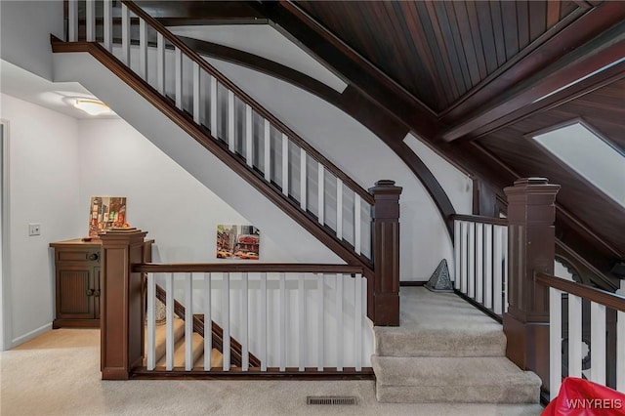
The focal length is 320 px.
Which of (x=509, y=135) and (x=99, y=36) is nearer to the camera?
(x=509, y=135)

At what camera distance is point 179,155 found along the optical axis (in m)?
2.70

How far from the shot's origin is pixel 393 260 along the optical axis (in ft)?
7.89

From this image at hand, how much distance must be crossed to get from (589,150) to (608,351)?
78.0 inches

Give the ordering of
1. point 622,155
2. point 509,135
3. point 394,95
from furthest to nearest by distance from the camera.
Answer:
1. point 394,95
2. point 509,135
3. point 622,155

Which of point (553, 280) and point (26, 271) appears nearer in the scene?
point (553, 280)

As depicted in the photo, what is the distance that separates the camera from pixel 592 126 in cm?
218

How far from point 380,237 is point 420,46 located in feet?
5.27

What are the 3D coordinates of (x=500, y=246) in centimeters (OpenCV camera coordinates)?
(155, 32, 263)

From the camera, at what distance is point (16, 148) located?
302cm

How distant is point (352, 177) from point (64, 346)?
3.23 m

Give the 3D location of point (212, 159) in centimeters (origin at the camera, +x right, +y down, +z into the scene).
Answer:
(-83, -40, 266)

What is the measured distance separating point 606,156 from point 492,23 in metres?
1.43

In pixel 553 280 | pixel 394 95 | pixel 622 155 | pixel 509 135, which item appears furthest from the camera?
pixel 394 95

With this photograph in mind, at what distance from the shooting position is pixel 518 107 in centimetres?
213

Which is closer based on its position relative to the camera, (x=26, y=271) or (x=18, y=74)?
(x=18, y=74)

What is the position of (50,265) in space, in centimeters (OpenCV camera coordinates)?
(-279, 61, 340)

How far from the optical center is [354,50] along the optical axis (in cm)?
328

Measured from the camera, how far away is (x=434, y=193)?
3555 millimetres

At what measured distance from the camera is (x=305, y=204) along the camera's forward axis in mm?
2621

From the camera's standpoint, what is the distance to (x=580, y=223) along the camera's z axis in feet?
10.4

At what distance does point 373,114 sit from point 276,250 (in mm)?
1909

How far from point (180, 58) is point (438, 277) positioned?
3.25 meters
